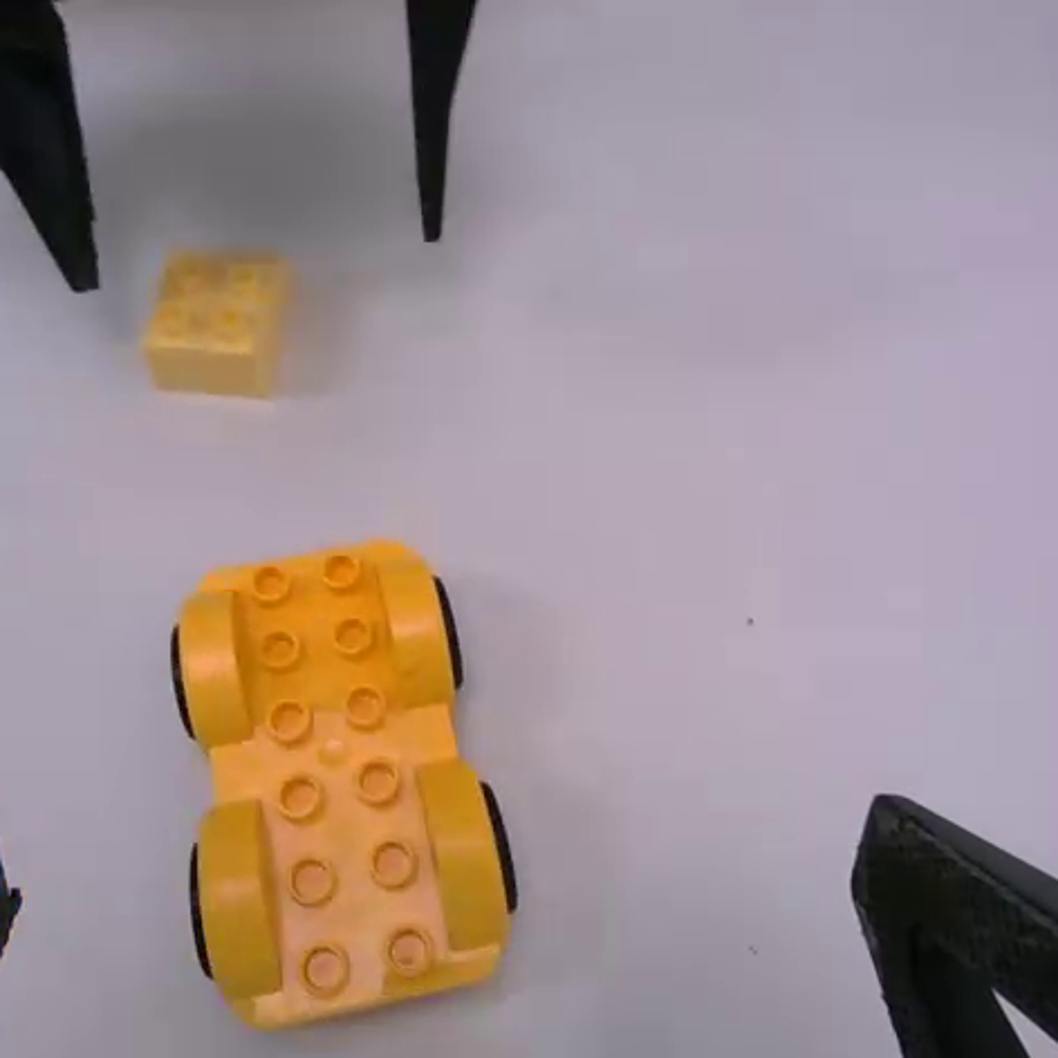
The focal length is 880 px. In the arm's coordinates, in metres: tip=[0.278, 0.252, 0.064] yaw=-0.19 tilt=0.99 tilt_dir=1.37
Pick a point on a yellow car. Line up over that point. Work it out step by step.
Yellow car: at (355, 877)
Going straight down, the gripper lands at: (422, 933)
Gap right in the image: about -0.013 m
Gap up in the image: about 0.010 m
Image right, in the arm's axes = (cos(yaw), sin(yaw)) = (cos(-0.19), sin(-0.19)) = (0.982, -0.189)
Image up, in the arm's axes = (-sin(yaw), cos(yaw)) = (0.189, 0.982)
Move = gap right * image right + gap up * image up = -0.013 * (0.982, -0.189) + 0.010 * (0.189, 0.982) = (-0.011, 0.012) m
New position = tip + move = (0.278, 0.252) + (-0.011, 0.012) = (0.267, 0.264) m
Distance to move = sqrt((-0.011)^2 + 0.012^2) = 0.016 m
Lined up already (within 0.02 m)? 0.016 < 0.02, so yes
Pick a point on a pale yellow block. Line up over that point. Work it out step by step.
Pale yellow block: at (209, 341)
Going straight down, the gripper lands at: (422, 933)
Gap right in the image: about -0.057 m
Gap up in the image: about 0.144 m
Image right, in the arm's axes = (cos(yaw), sin(yaw)) = (cos(-0.19), sin(-0.19)) = (0.982, -0.189)
Image up, in the arm's axes = (-sin(yaw), cos(yaw)) = (0.189, 0.982)
Move = gap right * image right + gap up * image up = -0.057 * (0.982, -0.189) + 0.144 * (0.189, 0.982) = (-0.029, 0.152) m
New position = tip + move = (0.278, 0.252) + (-0.029, 0.152) = (0.249, 0.404) m
Distance to move = sqrt((-0.029)^2 + 0.152^2) = 0.155 m
Lined up already (within 0.02 m)? 0.155 >= 0.02, so no
